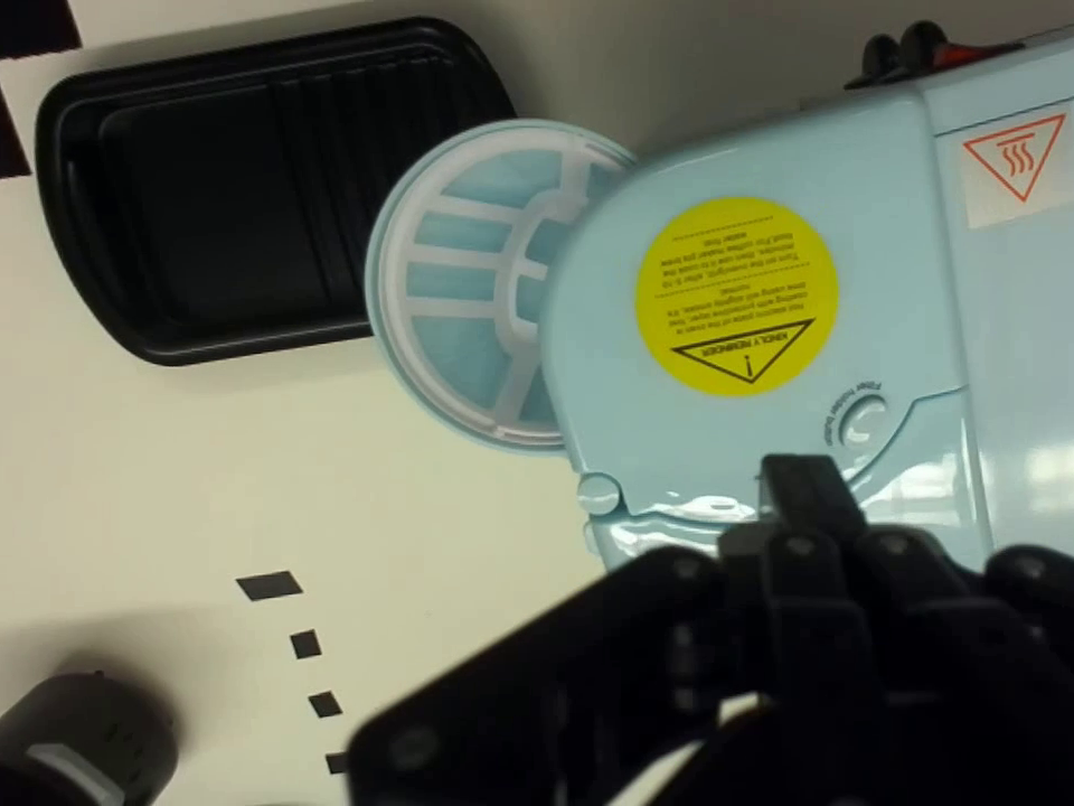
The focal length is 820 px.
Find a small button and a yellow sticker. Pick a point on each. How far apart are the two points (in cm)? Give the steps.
Small button: at (866, 423), depth ≈ 27.6 cm
Yellow sticker: at (737, 293), depth ≈ 26.4 cm
Offset in the image plane ≈ 6.1 cm
Depth offset = 27.6 − 26.4 = 1.2 cm
Distance = √(offset in the image plane² + depth offset²) = √(6.1² + 1.2²) = 6.2 cm
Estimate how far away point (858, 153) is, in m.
0.25
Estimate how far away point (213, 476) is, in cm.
51.8
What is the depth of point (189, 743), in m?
0.59
